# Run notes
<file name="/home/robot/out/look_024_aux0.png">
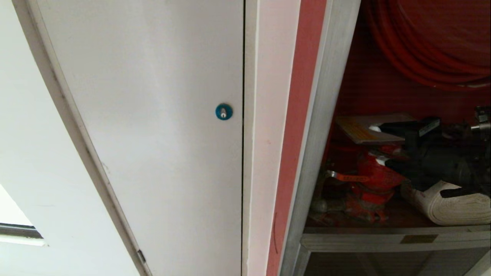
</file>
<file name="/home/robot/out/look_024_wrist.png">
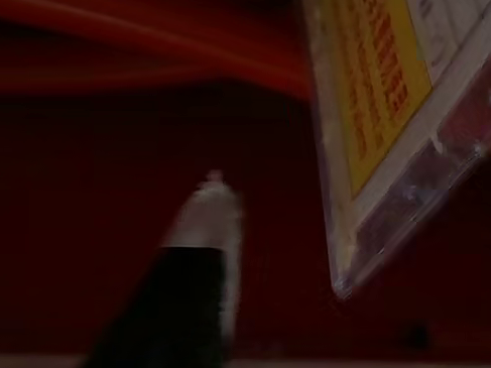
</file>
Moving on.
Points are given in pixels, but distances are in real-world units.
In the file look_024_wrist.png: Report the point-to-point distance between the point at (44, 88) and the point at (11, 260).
~6 centimetres
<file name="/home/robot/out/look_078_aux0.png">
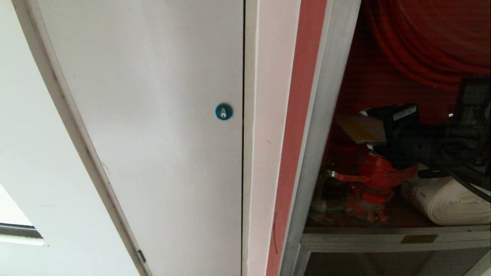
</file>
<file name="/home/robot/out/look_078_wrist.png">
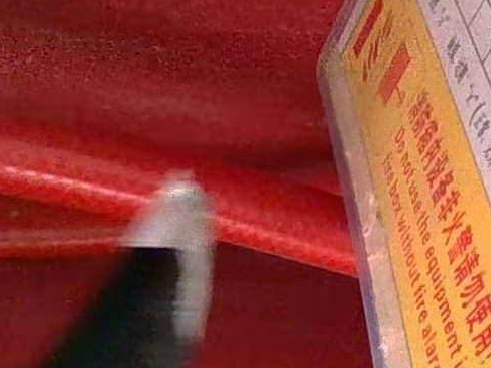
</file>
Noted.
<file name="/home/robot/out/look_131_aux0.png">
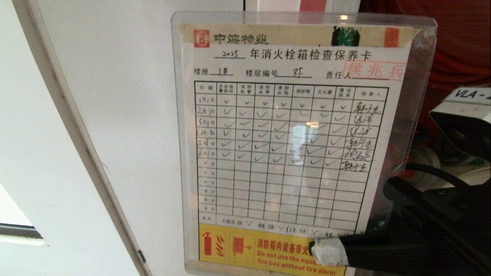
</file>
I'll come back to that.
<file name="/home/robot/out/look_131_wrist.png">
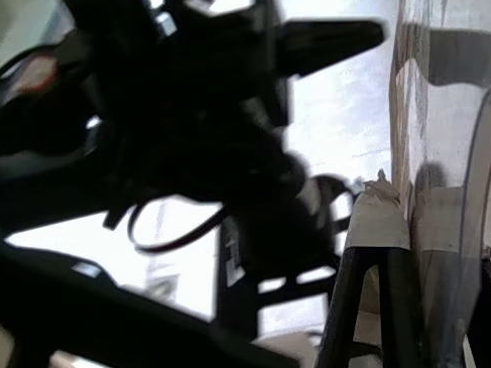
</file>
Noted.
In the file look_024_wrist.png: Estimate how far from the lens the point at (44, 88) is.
~26 centimetres
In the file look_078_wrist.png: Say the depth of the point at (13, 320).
~24 centimetres
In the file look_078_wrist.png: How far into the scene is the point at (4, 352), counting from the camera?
~23 centimetres
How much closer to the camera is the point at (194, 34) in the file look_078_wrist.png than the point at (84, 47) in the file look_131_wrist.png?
24 centimetres
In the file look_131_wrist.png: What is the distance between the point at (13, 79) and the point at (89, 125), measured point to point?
~6 centimetres
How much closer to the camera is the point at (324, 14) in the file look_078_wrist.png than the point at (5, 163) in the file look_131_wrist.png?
32 centimetres
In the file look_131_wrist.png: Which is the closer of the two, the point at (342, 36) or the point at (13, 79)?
The point at (342, 36)
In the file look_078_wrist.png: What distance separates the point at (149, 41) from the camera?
~20 centimetres
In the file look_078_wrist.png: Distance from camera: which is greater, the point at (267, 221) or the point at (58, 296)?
The point at (58, 296)
